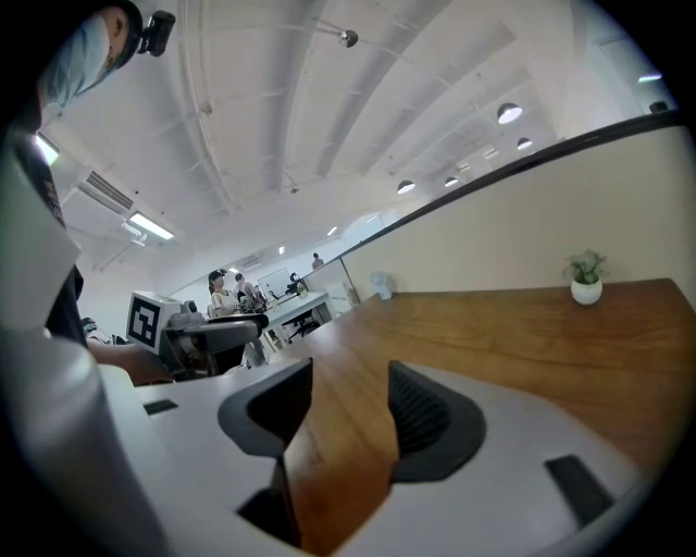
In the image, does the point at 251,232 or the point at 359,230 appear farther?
the point at 359,230

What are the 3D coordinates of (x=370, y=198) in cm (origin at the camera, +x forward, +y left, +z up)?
(486.2, -61.8, 250.6)

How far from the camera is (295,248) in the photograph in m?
4.90

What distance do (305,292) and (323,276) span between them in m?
0.74

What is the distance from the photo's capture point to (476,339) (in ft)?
0.80

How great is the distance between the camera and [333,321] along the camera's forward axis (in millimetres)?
725

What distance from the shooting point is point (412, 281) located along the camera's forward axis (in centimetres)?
61.1

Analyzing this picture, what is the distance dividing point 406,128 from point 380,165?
1.46 m

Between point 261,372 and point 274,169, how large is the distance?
426.7cm

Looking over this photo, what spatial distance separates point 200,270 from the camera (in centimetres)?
357.4

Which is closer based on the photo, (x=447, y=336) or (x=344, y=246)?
(x=447, y=336)

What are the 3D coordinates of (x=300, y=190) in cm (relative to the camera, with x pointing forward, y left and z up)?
(414.6, 137.7, 241.6)

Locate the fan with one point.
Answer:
(380, 284)

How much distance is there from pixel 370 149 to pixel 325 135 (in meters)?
1.43

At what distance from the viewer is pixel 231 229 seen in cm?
373.1

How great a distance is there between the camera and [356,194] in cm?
470.5

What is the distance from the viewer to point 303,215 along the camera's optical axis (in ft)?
14.22
